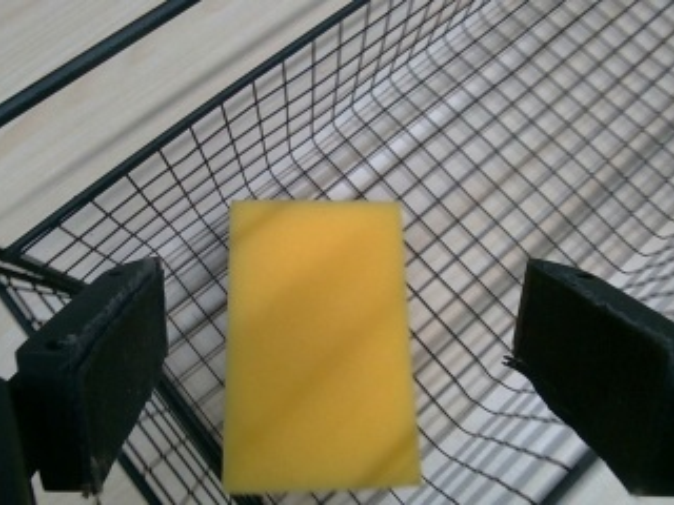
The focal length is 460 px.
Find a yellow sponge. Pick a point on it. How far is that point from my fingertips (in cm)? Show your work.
Where the fingertips would meet: at (340, 283), depth ≈ 11.4 cm
Yellow sponge: at (319, 341), depth ≈ 16.8 cm
Forward = object depth − fingertip depth = 16.8 − 11.4 = 5.4 cm
Right of the fingertips ≈ -0.3 cm
Down from the fingertips ≈ 2.5 cm
Distance = √(forward² + right² + down²) = √(5.4² + (-0.3)² + 2.5²) = 6.0 cm
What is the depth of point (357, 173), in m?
0.22
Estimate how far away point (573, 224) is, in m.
0.21
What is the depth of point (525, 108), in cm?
22.9
